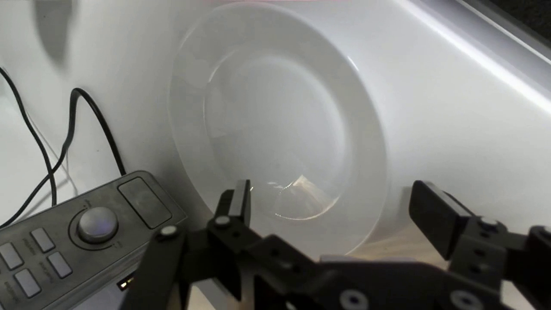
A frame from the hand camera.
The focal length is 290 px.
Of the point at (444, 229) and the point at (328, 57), the point at (328, 57) is lower.
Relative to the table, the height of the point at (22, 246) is 141 mm.
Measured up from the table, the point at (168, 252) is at 128 mm.
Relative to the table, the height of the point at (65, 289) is 134 mm.
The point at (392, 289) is 104 mm above the table.
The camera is 165 mm above the table.
